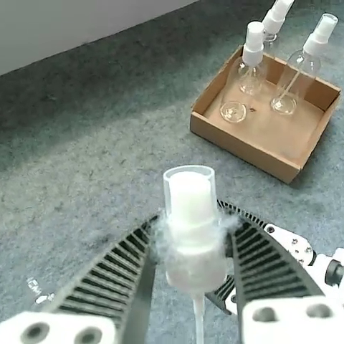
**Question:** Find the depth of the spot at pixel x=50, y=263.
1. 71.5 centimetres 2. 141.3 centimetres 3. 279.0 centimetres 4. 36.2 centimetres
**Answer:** 4. 36.2 centimetres

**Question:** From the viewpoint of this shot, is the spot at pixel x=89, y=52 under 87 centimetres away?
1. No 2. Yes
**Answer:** 2. Yes

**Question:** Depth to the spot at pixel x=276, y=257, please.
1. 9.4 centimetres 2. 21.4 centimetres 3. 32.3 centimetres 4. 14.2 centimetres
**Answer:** 1. 9.4 centimetres

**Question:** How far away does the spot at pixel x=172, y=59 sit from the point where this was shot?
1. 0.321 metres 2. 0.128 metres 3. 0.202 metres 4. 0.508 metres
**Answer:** 4. 0.508 metres

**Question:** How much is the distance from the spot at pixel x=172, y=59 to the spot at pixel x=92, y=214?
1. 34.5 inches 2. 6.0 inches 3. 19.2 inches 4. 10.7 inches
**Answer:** 4. 10.7 inches

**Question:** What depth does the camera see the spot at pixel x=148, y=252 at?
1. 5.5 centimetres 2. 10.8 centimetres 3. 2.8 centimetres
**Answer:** 2. 10.8 centimetres

